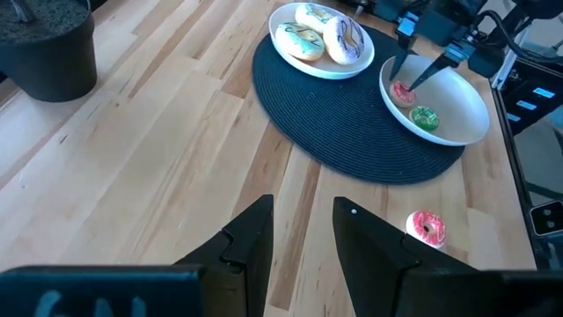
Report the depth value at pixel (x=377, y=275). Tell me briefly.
The distance between the lens and pixel (x=377, y=275) is 7.1 cm.
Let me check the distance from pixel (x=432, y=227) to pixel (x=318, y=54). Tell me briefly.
The distance from pixel (x=432, y=227) to pixel (x=318, y=54) is 31.0 cm.
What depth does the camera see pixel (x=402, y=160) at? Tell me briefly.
Measured from the camera, pixel (x=402, y=160) is 42.4 cm away.
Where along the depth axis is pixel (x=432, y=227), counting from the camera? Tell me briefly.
From the viewpoint of this photo, pixel (x=432, y=227) is 35.4 cm away.
